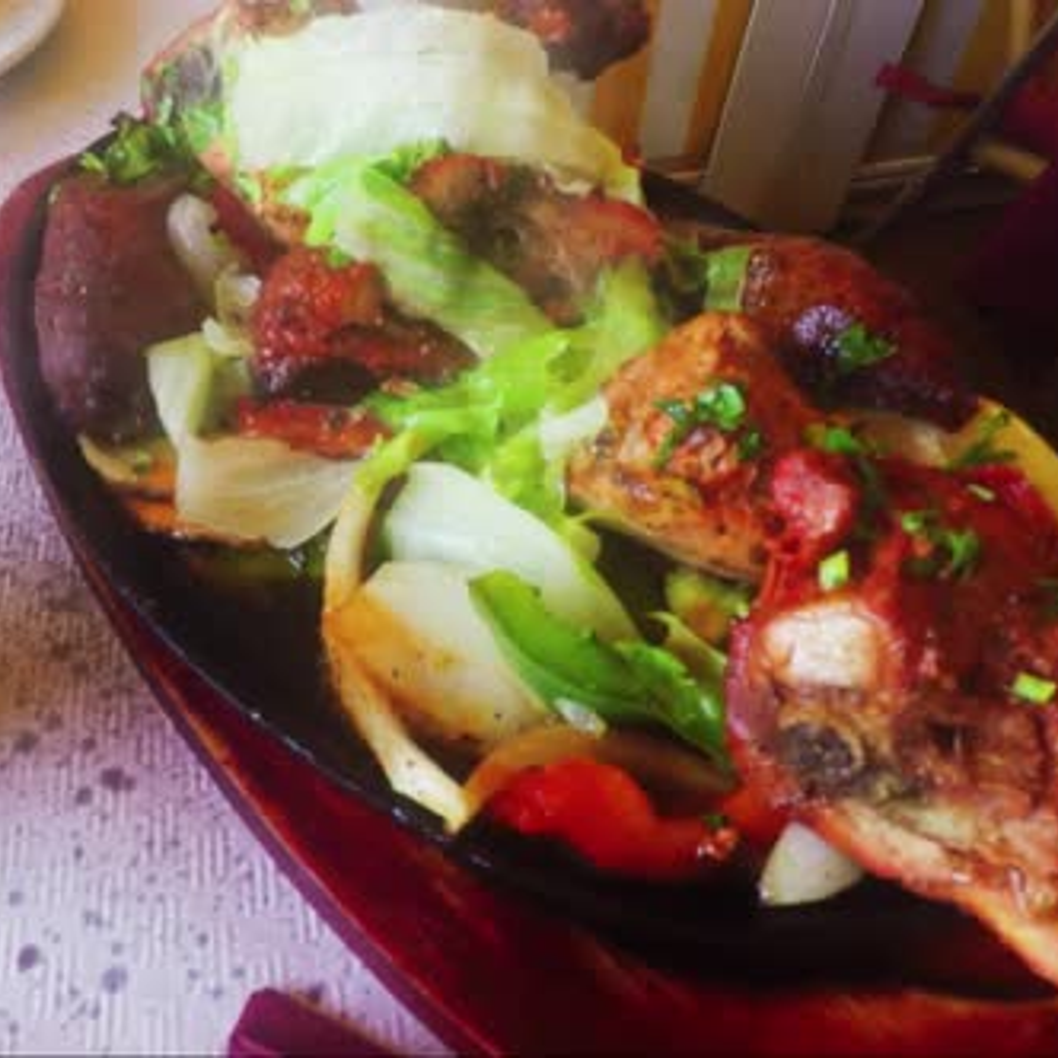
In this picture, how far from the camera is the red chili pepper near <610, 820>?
26.1 centimetres from the camera.
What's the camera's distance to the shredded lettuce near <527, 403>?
Somewhere near 31.9 centimetres.
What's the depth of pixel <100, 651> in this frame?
It's roughly 33.4 centimetres from the lens.
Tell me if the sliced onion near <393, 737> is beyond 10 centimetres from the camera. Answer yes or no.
yes
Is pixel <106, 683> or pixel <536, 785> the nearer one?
Pixel <536, 785> is closer to the camera.
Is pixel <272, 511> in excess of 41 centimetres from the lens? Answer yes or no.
no
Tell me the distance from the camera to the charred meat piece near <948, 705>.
About 23.5 centimetres.
